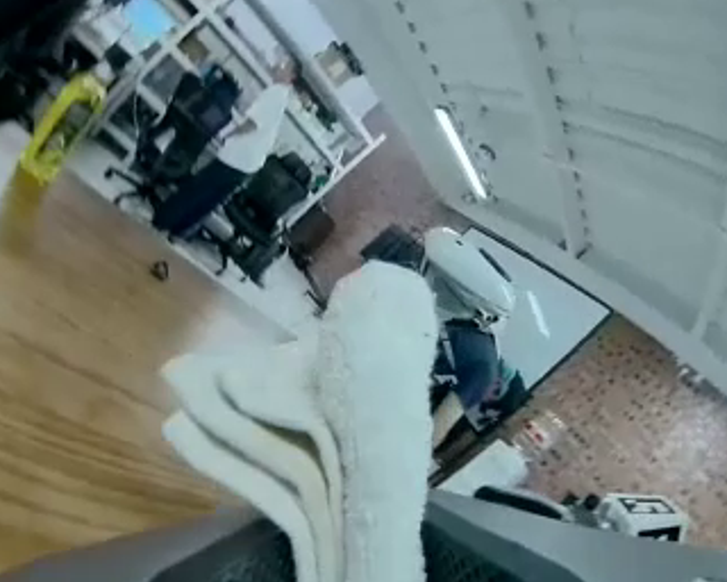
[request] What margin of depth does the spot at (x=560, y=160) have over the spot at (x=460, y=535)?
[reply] 9 ft
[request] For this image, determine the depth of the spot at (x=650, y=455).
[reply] 7 ft
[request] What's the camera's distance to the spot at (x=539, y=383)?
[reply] 5 ft
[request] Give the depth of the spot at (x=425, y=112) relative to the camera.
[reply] 13 ft
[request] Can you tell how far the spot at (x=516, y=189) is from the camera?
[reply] 13 ft
